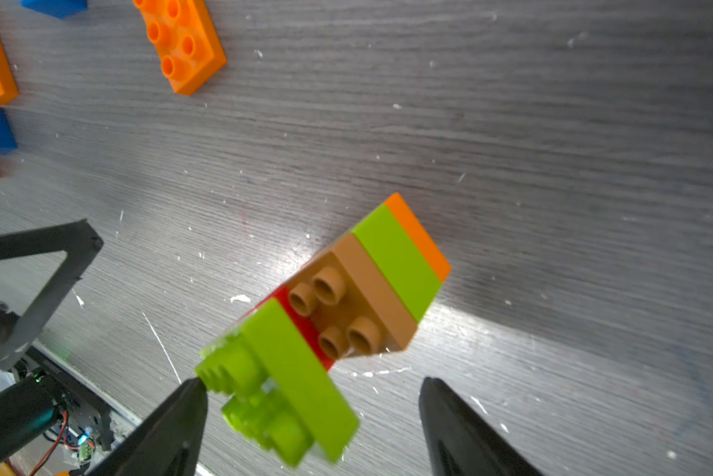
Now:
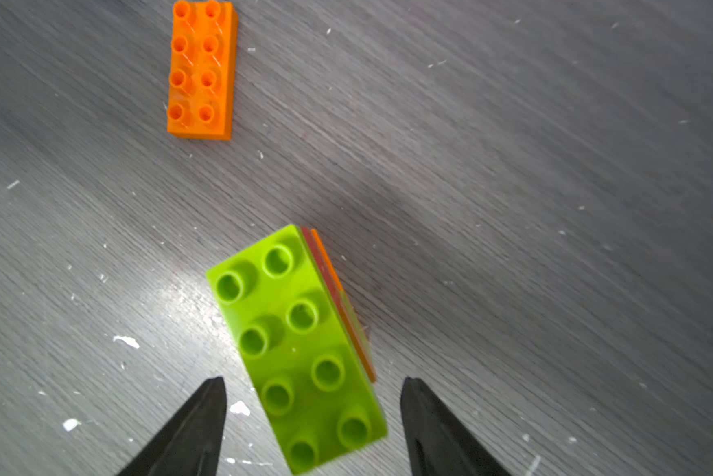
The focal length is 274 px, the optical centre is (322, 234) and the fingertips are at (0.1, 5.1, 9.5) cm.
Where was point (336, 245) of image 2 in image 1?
[381, 97]
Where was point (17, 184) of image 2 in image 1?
[123, 213]
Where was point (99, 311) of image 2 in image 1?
[212, 283]
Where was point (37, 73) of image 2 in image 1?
[89, 120]
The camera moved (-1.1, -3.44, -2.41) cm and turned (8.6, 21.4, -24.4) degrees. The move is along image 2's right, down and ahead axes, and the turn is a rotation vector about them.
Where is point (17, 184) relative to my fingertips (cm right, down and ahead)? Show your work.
Match in image 1: (123, 213)
Lens distortion: small
With the camera's turn undone = (123, 213) rotated by (-8.6, -21.4, 24.4) degrees = (-54, 111)
Disparity in y = 111 - 184 = -73 px
Pixels from centre = 111 - 234 = -123 px
Depth = (focal length · move down - pixels from centre · move ahead) / disparity = (274 · (-3.44) - (-123) · (-2.41)) / (-73) = (-942.56 - 296.43) / (-73) = -1238.99 / (-73) = 17.0 cm
Right of the camera ≈ -19.0 cm
Down from the camera ≈ -2.9 cm
From the fingertips = (right, down, depth) - fingertips = (-19.0, -2.9, 17.0) - (0.1, 5.1, 9.5) = (-19.1, -8.0, 7.5) cm
Would closing now pinch that exact spot? no
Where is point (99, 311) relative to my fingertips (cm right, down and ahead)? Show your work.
Match in image 1: (212, 283)
Lens distortion: small
With the camera's turn undone = (212, 283) rotated by (-8.6, -21.4, 24.4) degrees = (35, 253)
Disparity in x = 35 - 99 = -64 px
Pixels from centre = 35 - 322 = -287 px
Depth = (focal length · move right - pixels from centre · move ahead) / disparity = (274 · (-1.1) - (-287) · (-2.41)) / (-64) = (-301.4 - 691.67) / (-64) = -993.07 / (-64) = 15.5 cm
Right of the camera ≈ -12.6 cm
Down from the camera ≈ 4.1 cm
From the fingertips = (right, down, depth) - fingertips = (-12.6, 4.1, 15.5) - (0.1, 5.1, 9.5) = (-12.7, -1.0, 6.0) cm
Would closing now pinch that exact spot? no
